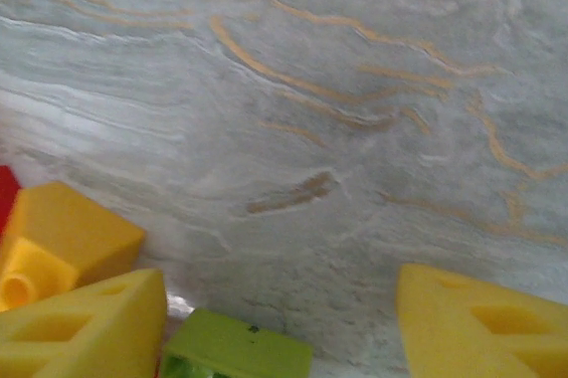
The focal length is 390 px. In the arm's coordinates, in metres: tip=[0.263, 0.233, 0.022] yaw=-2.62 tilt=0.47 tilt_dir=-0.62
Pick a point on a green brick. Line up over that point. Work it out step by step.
Green brick: at (235, 353)
Spot straight below the gripper: (288, 272)
Gap right in the image ≈ -0.009 m
Gap up in the image ≈ -0.012 m
Image right, in the arm's axes = (cos(yaw), sin(yaw)) = (cos(-2.62), sin(-2.62)) = (-0.867, -0.498)
Image up, in the arm's axes = (-sin(yaw), cos(yaw)) = (0.498, -0.867)
Move = gap right × image right + gap up × image up = -0.009 × (-0.867, -0.498) + (-0.012) × (0.498, -0.867) = (0.002, 0.015) m
Target = tip + move = (0.263, 0.233) + (0.002, 0.015) = (0.265, 0.248) m
Distance to move = √(0.002² + 0.015²) = 0.015 m
Lined up to begin with (within 0.02 m)? 0.015 < 0.02, so yes
